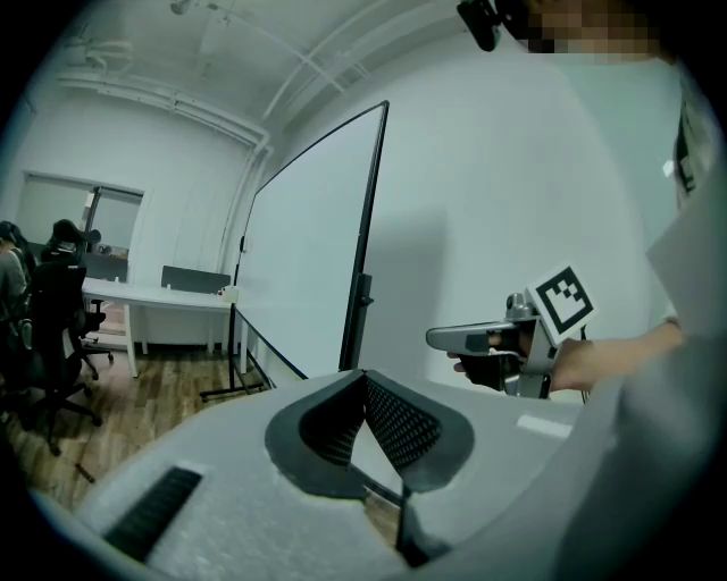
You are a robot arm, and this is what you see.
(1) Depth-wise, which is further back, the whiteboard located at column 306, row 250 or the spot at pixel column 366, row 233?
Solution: whiteboard located at column 306, row 250
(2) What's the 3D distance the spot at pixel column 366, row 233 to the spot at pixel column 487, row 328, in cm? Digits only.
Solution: 30.3
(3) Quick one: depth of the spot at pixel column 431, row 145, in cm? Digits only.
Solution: 68.1
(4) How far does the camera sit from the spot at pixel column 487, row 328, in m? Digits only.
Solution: 0.168
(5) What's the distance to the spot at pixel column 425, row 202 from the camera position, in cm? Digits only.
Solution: 68.2
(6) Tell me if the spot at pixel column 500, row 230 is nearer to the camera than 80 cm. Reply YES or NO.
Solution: YES
